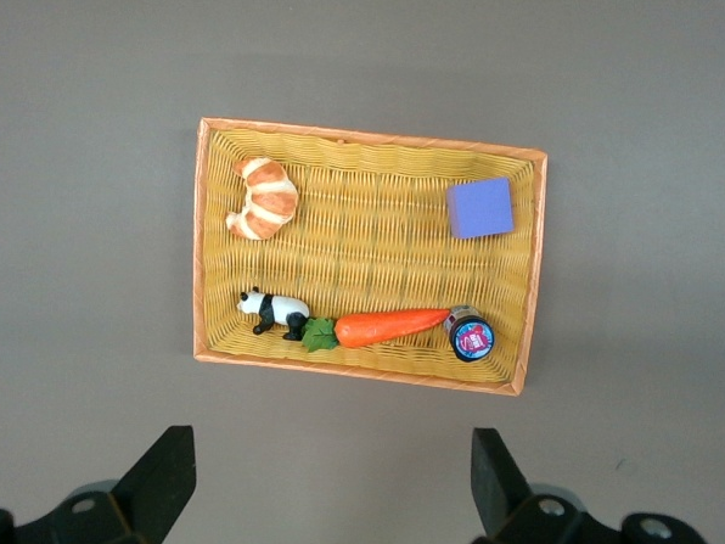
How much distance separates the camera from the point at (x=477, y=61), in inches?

Estimated at 22.7 inches.

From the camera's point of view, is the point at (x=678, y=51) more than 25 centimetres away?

Yes

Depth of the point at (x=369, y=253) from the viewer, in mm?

It's roughly 604 millimetres from the lens.

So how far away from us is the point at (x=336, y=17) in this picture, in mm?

Maybe 579 millimetres.

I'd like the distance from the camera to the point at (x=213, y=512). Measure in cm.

It's 65.2 centimetres away.

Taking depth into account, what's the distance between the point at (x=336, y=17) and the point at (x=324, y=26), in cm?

Roughly 1.8 centimetres in a straight line.

